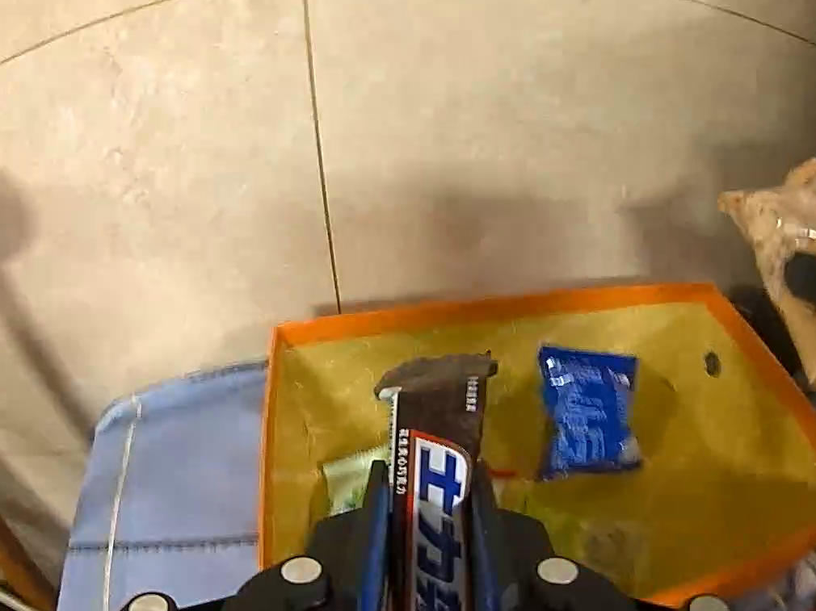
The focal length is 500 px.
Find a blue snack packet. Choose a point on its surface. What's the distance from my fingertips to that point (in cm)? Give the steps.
Where the fingertips would meet: at (427, 491), depth ~ 13.1 cm
Blue snack packet: at (586, 413), depth ~ 36.5 cm
Ahead = object depth - fingertip depth = 36.5 - 13.1 = 23.4 cm
Right of the fingertips ~ 12.1 cm
Down from the fingertips ~ 0.4 cm
Straight-line distance = sqrt(ahead**2 + right**2 + down**2) = sqrt(23.4**2 + 12.1**2 + 0.4**2) = 26.3 cm
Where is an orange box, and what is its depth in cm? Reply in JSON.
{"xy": [788, 389], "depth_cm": 28.9}
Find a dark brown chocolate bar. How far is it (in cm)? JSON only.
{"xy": [437, 510], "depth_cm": 10.4}
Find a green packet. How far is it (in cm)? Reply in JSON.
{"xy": [348, 470], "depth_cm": 34.9}
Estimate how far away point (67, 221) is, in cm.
31.7
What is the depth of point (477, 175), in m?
0.349
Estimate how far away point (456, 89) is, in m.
0.308
